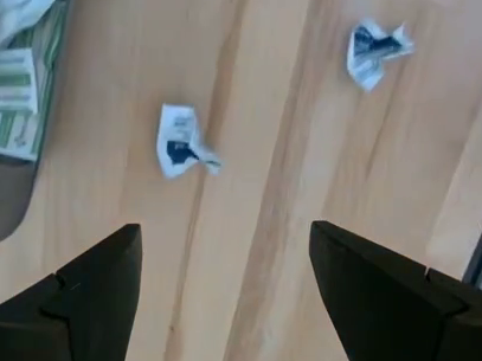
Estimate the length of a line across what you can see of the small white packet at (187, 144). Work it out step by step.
True size: about 3.9 cm
Opposite edges: (184, 105), (189, 167)
Apparent size = sqrt((189 - 184)^2 + (167 - 105)^2) = 62 px
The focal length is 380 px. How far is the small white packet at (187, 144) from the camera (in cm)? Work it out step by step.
Distance = focal length * true size / apparent size = 380 * 3.9 / 62 = 23.9 cm
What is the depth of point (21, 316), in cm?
5.8
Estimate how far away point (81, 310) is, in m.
0.063
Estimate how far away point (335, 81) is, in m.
0.239
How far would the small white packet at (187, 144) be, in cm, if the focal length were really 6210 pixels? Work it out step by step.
Distance = focal length * true size / apparent size = 6210 * 3.9 / 62 = 390.6 cm
